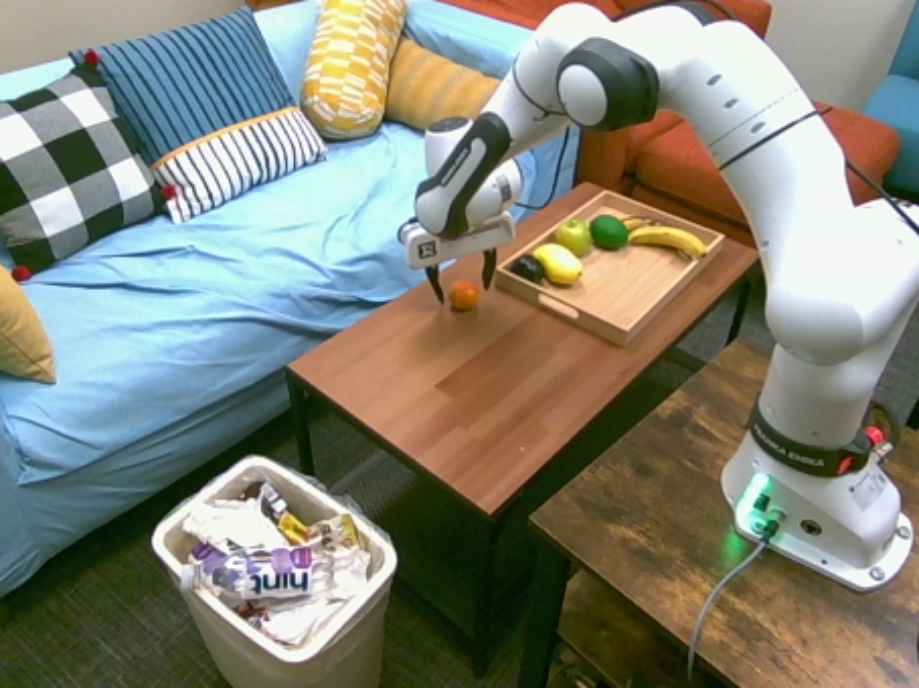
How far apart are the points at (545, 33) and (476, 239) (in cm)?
48.0
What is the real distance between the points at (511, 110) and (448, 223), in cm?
21.0
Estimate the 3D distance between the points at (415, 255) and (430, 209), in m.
0.20
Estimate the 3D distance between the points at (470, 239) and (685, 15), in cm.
59.1
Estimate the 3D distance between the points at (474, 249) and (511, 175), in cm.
21.5
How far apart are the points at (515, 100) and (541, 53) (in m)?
0.07
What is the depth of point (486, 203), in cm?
120.2
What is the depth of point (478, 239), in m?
1.39
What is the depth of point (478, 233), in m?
1.39
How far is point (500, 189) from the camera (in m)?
1.22
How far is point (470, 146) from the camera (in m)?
1.09
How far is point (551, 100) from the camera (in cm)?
100.8
